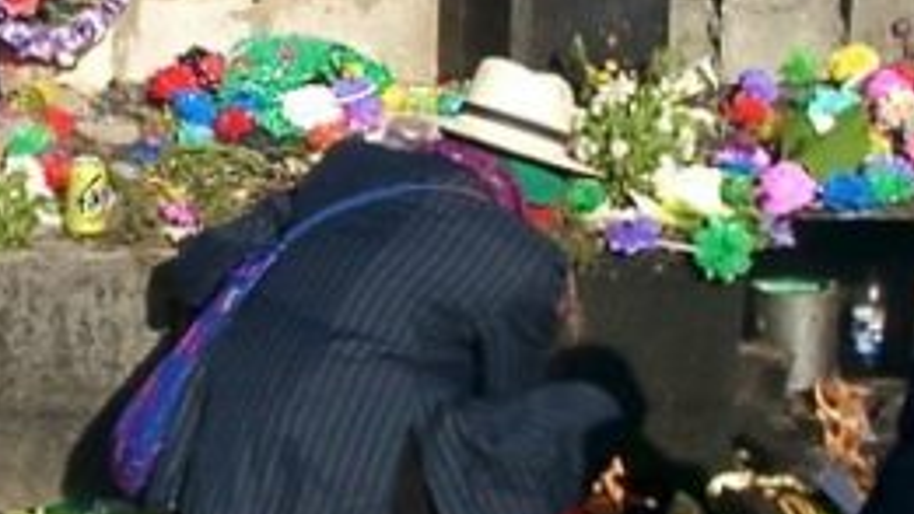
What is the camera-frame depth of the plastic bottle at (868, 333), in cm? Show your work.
Edges: (867, 283), (863, 372)
Real size across the view ≈ 23.8 cm
Size in the image = √((867 − 863)² + (372 − 283)²) = 89 px
Focal length ≈ 2590 px
Depth = focal length × real size / size in the image = 2590 × 23.8 / 89 = 692.6 cm
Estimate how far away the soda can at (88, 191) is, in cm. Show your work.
Edges: (88, 154), (88, 239)
Real size across the view ≈ 20.8 cm
Size in the image = 239 − 154 = 85 px
Depth = focal length × real size / size in the image = 2590 × 20.8 / 85 = 633.8 cm
